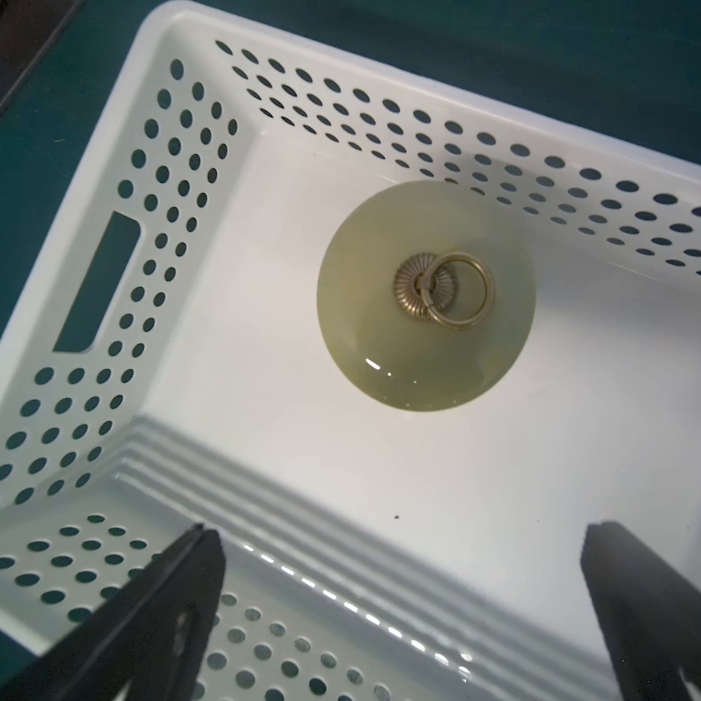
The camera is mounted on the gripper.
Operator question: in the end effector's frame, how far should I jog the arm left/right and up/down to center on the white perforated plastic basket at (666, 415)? 0.143m to the right, 0.041m down
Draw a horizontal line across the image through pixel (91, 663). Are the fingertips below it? no
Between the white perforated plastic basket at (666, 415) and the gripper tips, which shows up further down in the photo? the gripper tips
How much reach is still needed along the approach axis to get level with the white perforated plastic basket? 0.108m
